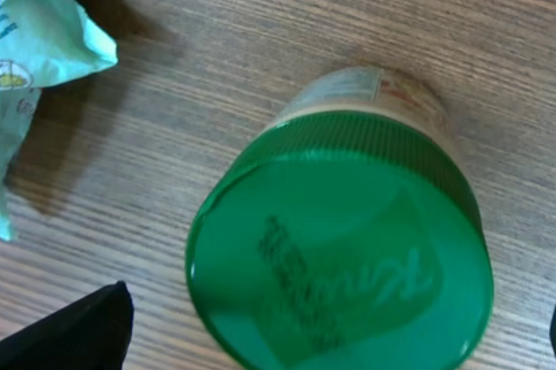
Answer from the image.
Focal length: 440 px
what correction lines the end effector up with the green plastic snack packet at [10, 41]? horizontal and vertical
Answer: 4.0 in left, 1.8 in up
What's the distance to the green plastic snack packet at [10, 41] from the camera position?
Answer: 5.2 in
